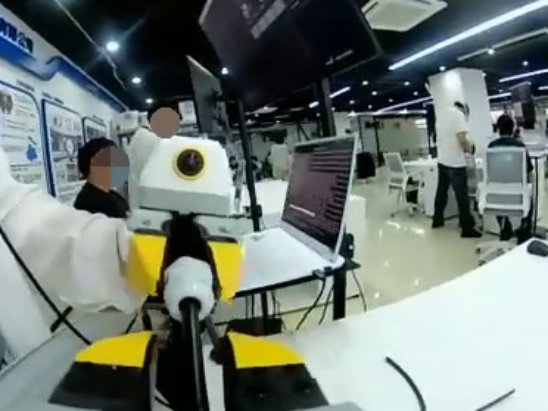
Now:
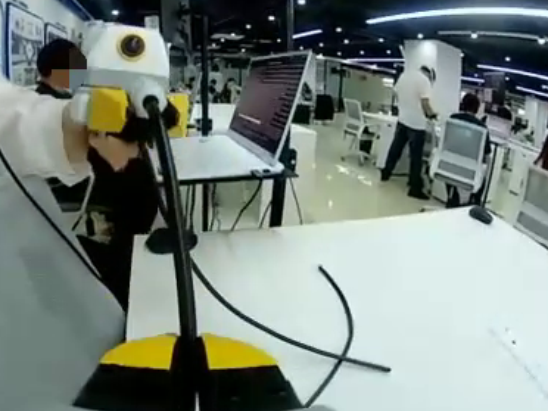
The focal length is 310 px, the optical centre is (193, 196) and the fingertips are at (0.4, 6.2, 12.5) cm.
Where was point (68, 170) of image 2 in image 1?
[125, 298]
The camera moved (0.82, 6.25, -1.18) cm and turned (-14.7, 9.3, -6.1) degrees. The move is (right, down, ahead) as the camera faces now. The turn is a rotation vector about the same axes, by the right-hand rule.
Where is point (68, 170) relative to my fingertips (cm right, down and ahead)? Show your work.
Same point in image 1: (125, 298)
Lens distortion: too large to triangulate
Estimated depth: about 31.9 cm
Right of the camera: about -13.7 cm
Down from the camera: about -2.9 cm
Offset = (right, down, depth) - fingertips = (-13.7, -2.9, 31.9) - (0.4, 6.2, 12.5) = (-14.1, -9.1, 19.4) cm
Would closing now pinch that exact spot? no
